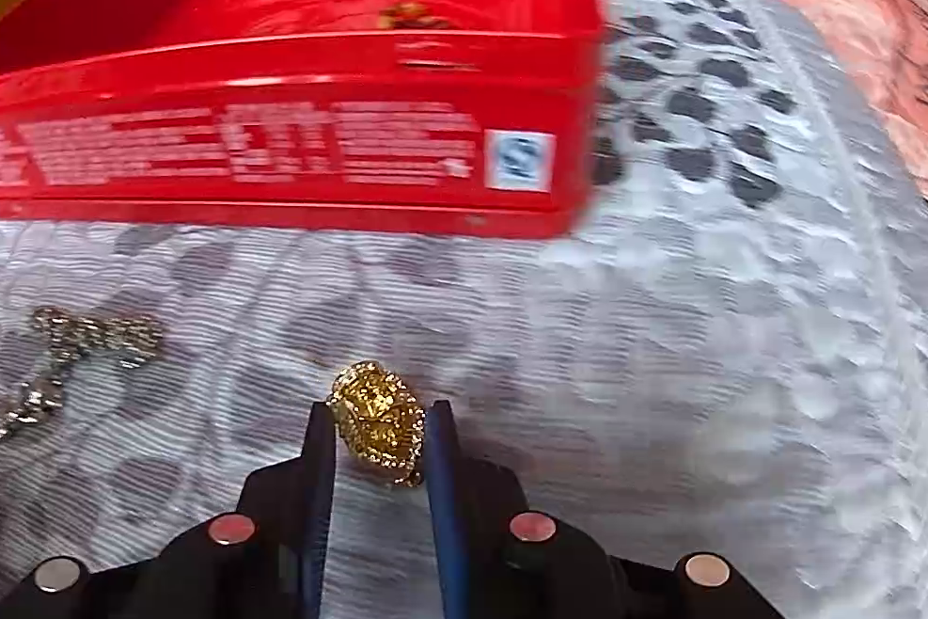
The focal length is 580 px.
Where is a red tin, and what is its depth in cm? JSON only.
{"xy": [286, 72], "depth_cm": 13.8}
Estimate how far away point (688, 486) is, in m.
0.114
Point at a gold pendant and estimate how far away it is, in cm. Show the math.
Position in the image: (377, 425)
Edge pixels: (348, 448), (418, 403)
Span in pixels = sqrt((418 - 348)**2 + (448 - 403)**2) = 83 px
Actual span ~ 1.9 cm
Depth = focal length * actual span / span in pixels = 580 * 1.9 / 83 = 13.3 cm
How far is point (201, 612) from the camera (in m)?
0.061
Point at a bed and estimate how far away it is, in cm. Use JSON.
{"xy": [709, 383], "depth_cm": 13.0}
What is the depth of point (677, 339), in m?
0.140
